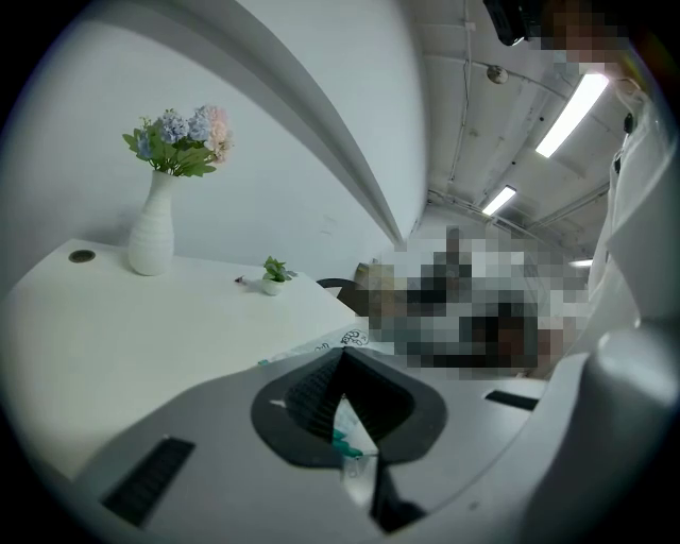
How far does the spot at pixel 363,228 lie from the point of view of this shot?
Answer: approx. 1.62 metres
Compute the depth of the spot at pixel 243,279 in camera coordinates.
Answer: approx. 0.40 metres
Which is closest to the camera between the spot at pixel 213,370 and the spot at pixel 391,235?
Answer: the spot at pixel 213,370
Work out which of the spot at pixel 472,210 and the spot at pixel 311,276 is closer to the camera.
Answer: the spot at pixel 311,276
